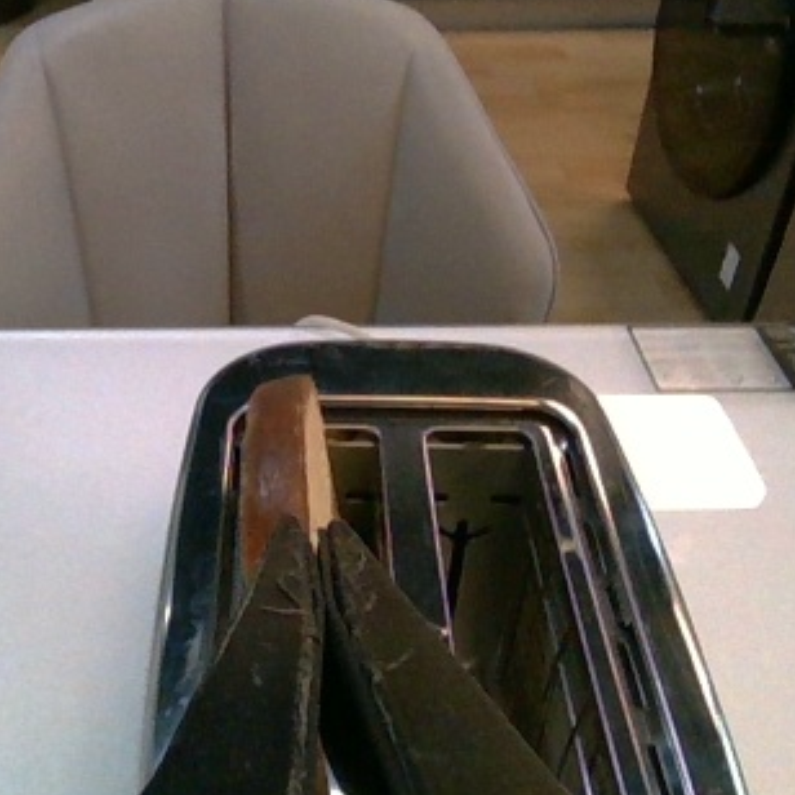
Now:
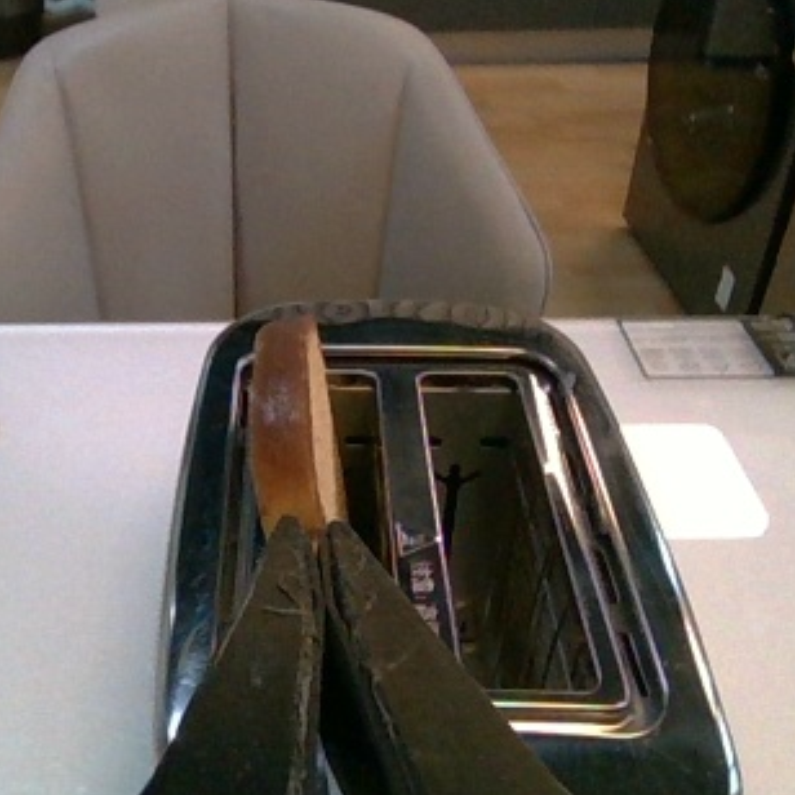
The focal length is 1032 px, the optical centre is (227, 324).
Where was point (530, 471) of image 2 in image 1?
[543, 538]
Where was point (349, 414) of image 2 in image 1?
[349, 471]
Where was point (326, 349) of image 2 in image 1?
[325, 403]
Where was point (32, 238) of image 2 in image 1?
[18, 236]
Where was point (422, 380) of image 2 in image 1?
[428, 436]
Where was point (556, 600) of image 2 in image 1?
[572, 690]
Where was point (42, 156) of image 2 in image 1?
[28, 149]
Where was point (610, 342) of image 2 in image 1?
[619, 349]
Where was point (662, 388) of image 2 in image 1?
[673, 400]
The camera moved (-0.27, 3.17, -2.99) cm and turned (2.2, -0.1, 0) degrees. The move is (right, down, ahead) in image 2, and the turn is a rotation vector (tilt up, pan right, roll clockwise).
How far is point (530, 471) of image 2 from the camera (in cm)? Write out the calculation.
Same point in image 1: (543, 538)
Lens distortion: small
With the camera's turn undone = (543, 538) rotated by (-2.2, 0.1, 0) degrees = (548, 580)
Parallax in y = 580 − 471 = 109 px
Pixels from centre = 580 − 324 = 256 px
Depth = (focal length × move down − pixels from centre × move ahead) / parallax = (1032 × 3.17 − 256 × (-2.99)) / 109 = (3271.44 − (-765.44)) / 109 = 4036.88 / 109 = 37.0 cm
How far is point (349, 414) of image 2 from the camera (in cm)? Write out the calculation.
Same point in image 1: (349, 471)
Lens distortion: small
With the camera's turn undone = (349, 471) rotated by (-2.2, 0.1, 0) degrees = (352, 512)
Parallax in y = 512 − 414 = 98 px
Pixels from centre = 512 − 324 = 188 px
Depth = (focal length × move down − pixels from centre × move ahead) / parallax = (1032 × 3.17 − 188 × (-2.99)) / 98 = (3271.44 − (-562.12)) / 98 = 3833.56 / 98 = 39.1 cm
